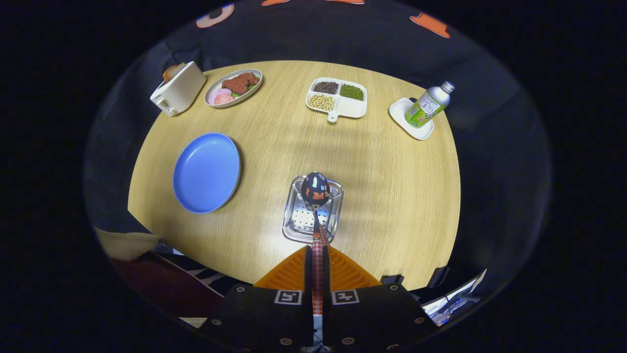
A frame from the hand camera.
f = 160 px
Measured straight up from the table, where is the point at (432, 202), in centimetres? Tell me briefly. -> It's 0.0cm up.
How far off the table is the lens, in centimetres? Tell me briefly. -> It's 31.0cm up.
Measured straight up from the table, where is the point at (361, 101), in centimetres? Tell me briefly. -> Its height is 2.0cm.
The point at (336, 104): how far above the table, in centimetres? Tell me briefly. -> Its height is 1.8cm.
